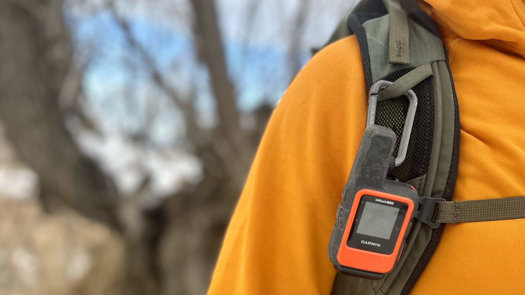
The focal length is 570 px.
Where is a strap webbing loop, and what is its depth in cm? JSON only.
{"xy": [406, 82], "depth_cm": 38.2}
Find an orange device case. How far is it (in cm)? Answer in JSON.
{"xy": [369, 256], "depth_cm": 37.8}
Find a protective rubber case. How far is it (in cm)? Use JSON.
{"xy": [351, 208], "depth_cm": 37.1}
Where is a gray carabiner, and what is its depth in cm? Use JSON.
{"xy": [406, 119], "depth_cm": 38.3}
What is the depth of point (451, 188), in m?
0.39
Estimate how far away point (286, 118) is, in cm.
41.5
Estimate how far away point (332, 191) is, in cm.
41.2
